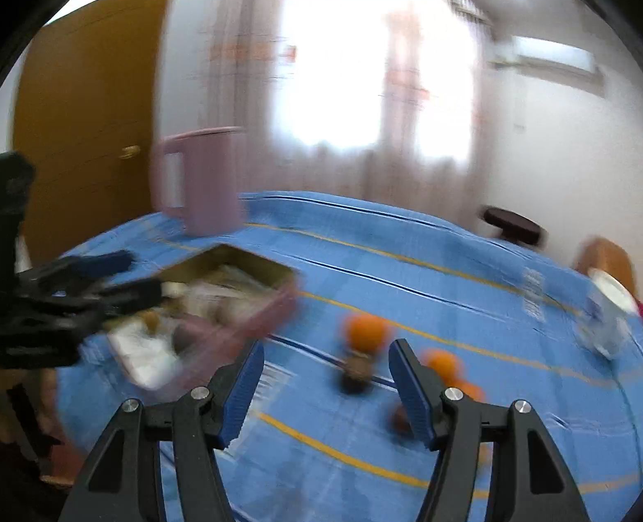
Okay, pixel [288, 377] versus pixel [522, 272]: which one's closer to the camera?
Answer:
pixel [288, 377]
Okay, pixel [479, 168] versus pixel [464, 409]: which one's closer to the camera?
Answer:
pixel [464, 409]
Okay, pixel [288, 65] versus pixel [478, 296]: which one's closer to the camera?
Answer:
pixel [478, 296]
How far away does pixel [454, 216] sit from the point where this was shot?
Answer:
The camera is 197.1 cm from pixel [454, 216].
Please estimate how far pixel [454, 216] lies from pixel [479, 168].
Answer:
approx 54.8 cm
